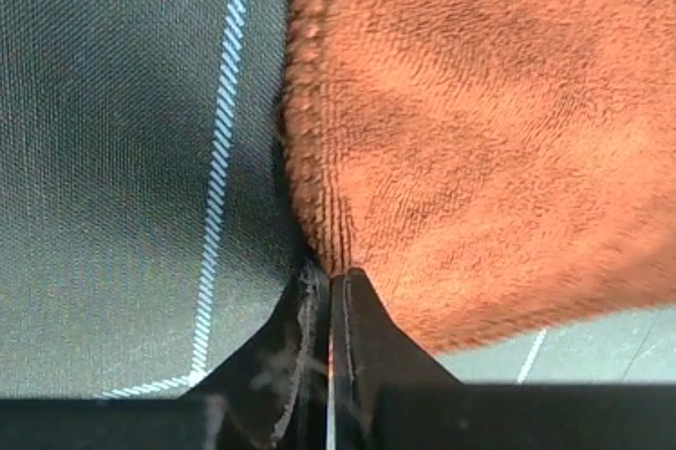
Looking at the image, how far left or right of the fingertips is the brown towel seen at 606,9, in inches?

Roughly 2.2 in right for the brown towel seen at 606,9.

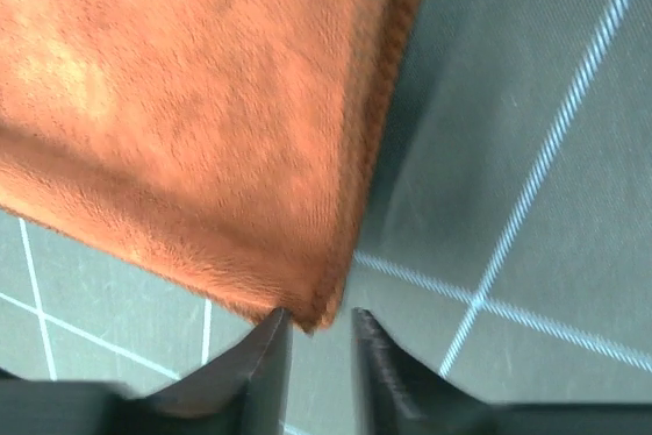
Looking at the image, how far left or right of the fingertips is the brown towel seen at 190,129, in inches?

Roughly 1.7 in left for the brown towel seen at 190,129.

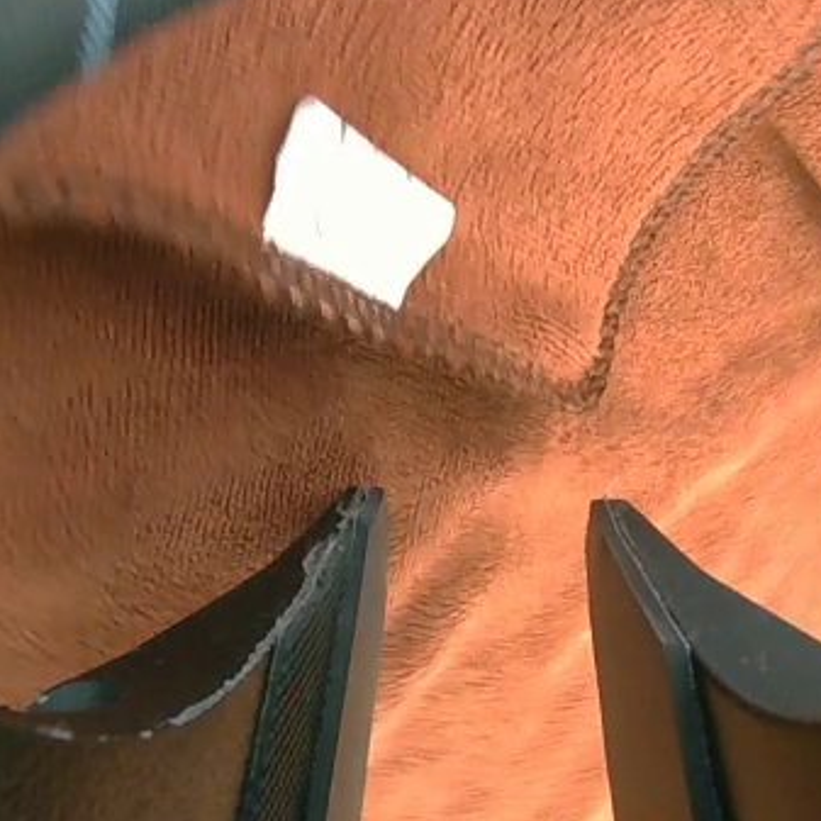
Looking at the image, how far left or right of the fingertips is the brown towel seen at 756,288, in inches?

Roughly 2.1 in right for the brown towel seen at 756,288.

